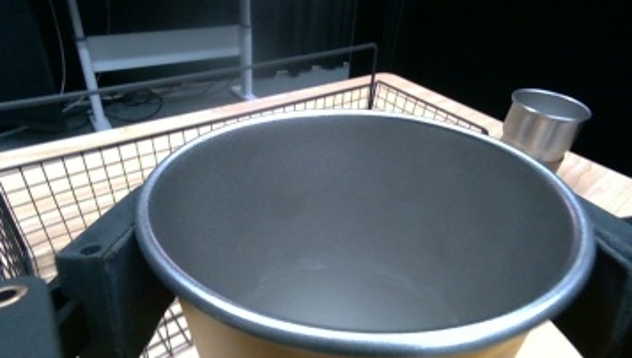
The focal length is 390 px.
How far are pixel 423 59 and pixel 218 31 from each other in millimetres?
978

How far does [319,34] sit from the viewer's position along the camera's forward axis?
2.508 meters

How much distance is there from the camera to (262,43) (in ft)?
7.577

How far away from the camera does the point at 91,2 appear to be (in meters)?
1.625

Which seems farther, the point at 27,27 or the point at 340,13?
the point at 340,13

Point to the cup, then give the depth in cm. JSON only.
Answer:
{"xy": [365, 254], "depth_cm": 12.8}

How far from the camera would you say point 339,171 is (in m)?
0.123

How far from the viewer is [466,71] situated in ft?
4.496

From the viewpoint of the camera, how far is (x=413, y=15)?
1.464 m

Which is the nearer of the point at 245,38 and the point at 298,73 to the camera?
the point at 245,38

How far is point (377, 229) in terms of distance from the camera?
12.5 cm

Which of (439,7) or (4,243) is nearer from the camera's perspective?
(4,243)

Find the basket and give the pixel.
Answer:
[64, 181]

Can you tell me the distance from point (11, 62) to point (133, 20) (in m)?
0.593

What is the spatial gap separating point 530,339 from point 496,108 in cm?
118.8

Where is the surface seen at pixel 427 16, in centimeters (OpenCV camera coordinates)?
(42.4, -61.7, 146.0)

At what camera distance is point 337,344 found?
4.7 cm

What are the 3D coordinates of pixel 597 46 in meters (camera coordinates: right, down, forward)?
(0.738, -0.347, 1.014)

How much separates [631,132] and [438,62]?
67.1 cm
